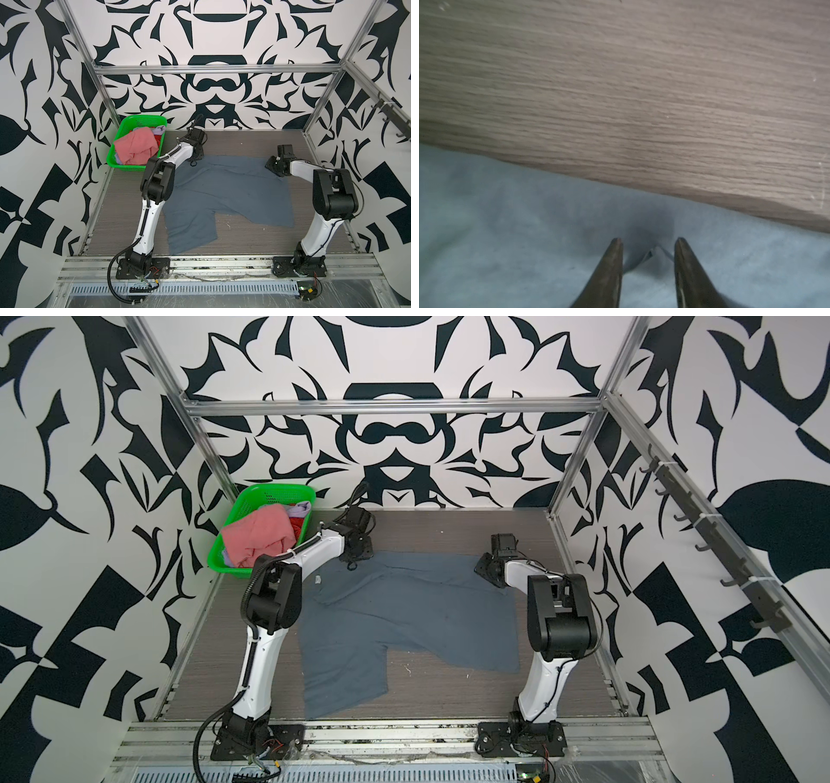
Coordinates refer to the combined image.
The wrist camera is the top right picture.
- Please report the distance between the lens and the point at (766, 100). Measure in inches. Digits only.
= 4.2
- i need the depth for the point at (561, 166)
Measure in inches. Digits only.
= 4.5
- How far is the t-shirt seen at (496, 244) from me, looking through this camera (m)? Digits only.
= 0.107
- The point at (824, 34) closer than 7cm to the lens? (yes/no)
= No
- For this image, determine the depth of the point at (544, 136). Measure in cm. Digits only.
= 11.4
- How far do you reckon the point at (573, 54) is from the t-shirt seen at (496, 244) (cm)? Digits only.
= 11.0
